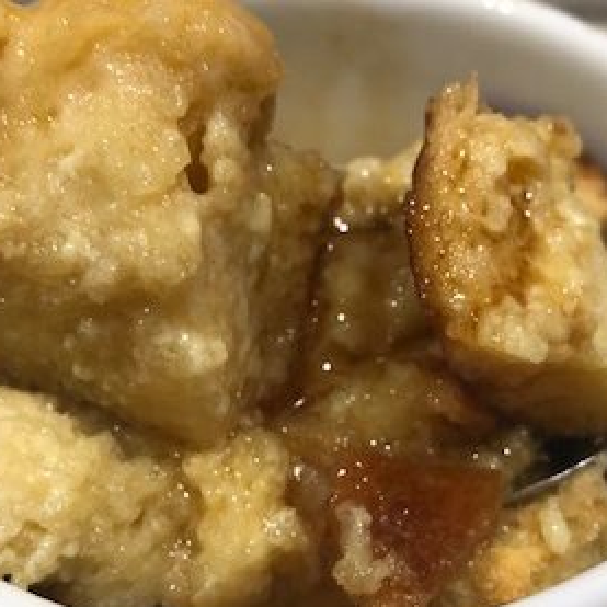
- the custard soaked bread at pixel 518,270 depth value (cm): 19
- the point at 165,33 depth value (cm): 18
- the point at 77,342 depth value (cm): 18
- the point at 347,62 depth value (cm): 23
